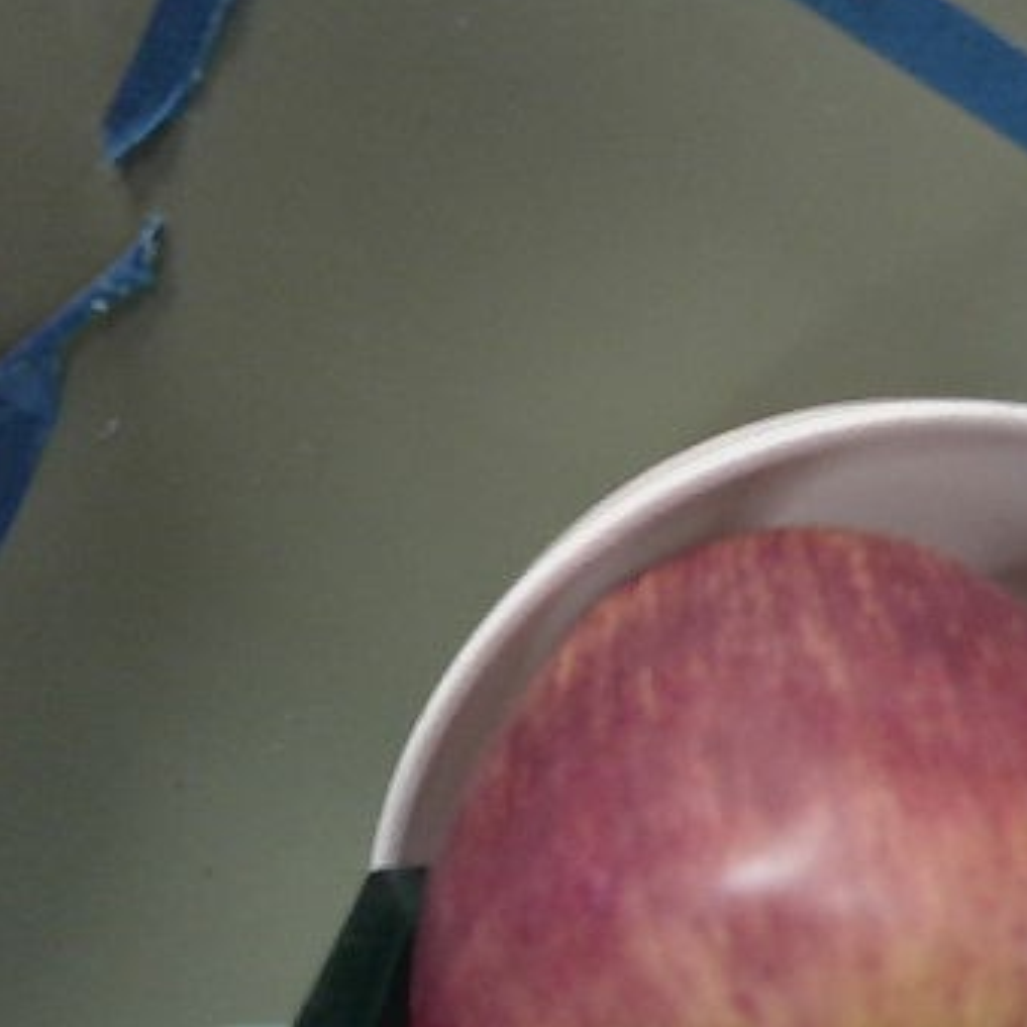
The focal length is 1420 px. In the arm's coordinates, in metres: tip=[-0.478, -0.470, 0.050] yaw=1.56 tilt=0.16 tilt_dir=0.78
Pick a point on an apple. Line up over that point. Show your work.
Apple: pixel (831, 989)
Spot straight below the gripper: (798, 932)
Gap right in the image ≈ -0.004 m
Gap up in the image ≈ 0.023 m (measured in the arm's xy plane; from this camera angle, the point appears below the landing spot)
Image right, in the arm's axes = (cos(yaw), sin(yaw)) = (cos(1.56), sin(1.56)) = (0.011, 1.000)
Image up, in the arm's axes = (-sin(yaw), cos(yaw)) = (-1.000, 0.011)
Move = gap right × image right + gap up × image up = -0.004 × (0.011, 1.000) + 0.023 × (-1.000, 0.011) = (-0.023, -0.004) m
New position = tip + move = (-0.478, -0.470) + (-0.023, -0.004) = (-0.501, -0.474) m
Length of the move = √((-0.023)² + (-0.004)²) = 0.023 m
Lined up already (within 0.02 m)? 0.023 ≥ 0.02, so no
